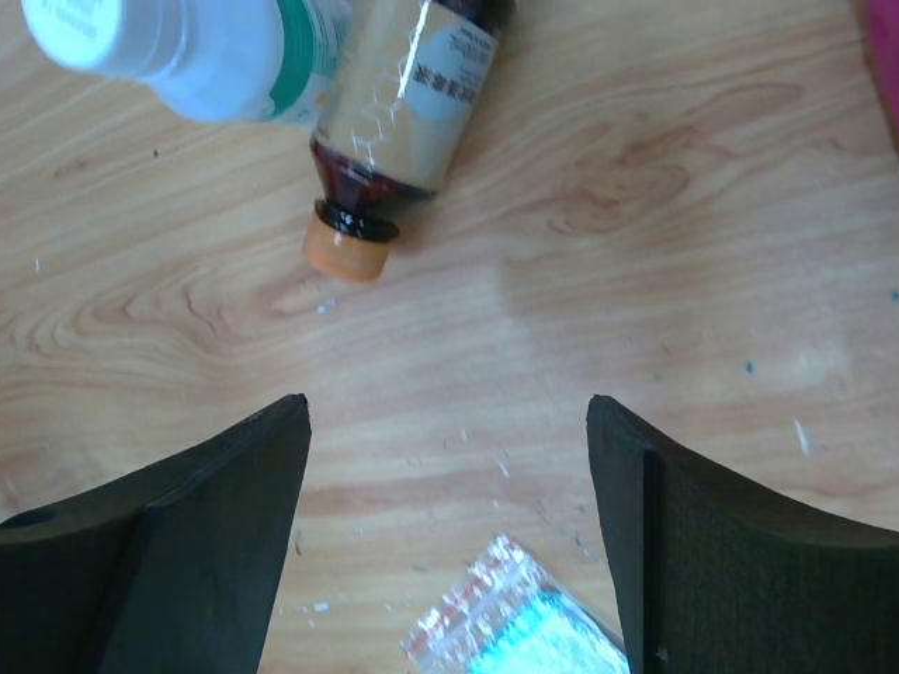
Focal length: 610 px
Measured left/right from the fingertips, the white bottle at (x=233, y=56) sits 5.5 cm to the left.
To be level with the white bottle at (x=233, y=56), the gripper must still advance 7.1 cm.
